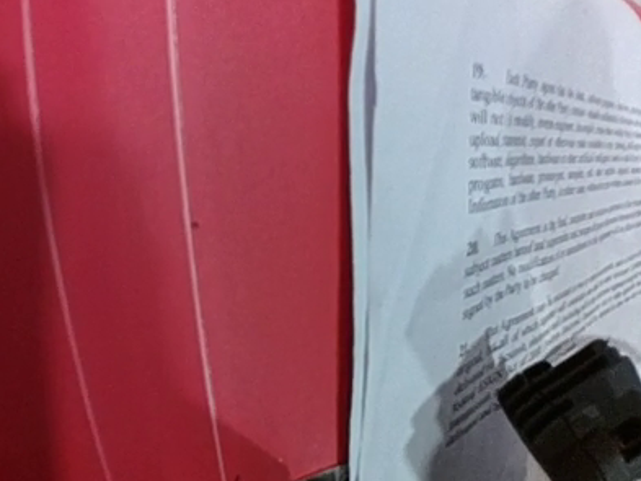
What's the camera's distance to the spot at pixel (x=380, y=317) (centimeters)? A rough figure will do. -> 10 cm
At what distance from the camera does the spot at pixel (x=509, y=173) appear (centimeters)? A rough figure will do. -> 13 cm
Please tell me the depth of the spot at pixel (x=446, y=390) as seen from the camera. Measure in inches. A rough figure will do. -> 5 in
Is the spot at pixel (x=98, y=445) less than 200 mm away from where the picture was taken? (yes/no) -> yes
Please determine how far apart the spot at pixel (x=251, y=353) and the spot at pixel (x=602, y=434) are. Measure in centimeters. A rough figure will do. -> 6 cm
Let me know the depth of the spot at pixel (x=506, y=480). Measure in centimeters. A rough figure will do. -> 16 cm
